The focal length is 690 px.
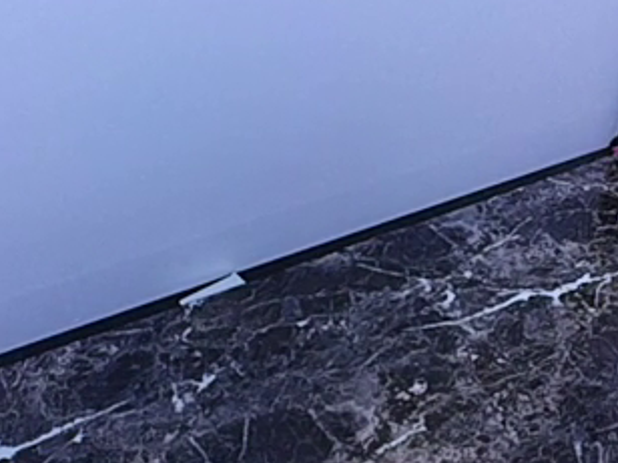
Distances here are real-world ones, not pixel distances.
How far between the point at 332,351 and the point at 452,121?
10.90 inches

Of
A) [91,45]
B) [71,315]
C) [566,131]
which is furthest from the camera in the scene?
[566,131]

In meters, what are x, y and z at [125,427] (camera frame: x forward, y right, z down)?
(0.465, -0.131, 0.139)

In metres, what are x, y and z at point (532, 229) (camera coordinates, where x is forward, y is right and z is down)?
(0.660, 0.222, -0.003)

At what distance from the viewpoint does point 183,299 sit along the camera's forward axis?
0.598 meters

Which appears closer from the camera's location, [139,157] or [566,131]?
[139,157]

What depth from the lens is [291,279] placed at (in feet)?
1.964

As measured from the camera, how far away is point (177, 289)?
0.606 meters

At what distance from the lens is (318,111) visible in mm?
582

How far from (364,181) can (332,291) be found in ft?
0.399

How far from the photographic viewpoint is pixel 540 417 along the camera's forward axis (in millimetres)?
474

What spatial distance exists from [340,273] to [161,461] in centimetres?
23.8

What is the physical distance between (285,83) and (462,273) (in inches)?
9.01

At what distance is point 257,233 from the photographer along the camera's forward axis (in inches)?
24.33

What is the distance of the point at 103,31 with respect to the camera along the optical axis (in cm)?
45.1

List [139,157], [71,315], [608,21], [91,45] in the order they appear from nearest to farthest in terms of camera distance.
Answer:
1. [91,45]
2. [139,157]
3. [71,315]
4. [608,21]

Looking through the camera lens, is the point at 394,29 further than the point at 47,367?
Yes

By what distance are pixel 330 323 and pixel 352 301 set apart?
3.2 centimetres

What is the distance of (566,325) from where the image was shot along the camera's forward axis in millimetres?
553

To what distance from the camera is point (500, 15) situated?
2.054ft

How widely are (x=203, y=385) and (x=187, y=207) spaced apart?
0.151 meters

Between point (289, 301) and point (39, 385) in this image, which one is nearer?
point (39, 385)

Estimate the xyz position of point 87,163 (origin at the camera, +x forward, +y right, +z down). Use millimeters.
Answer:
(496, -166, -52)
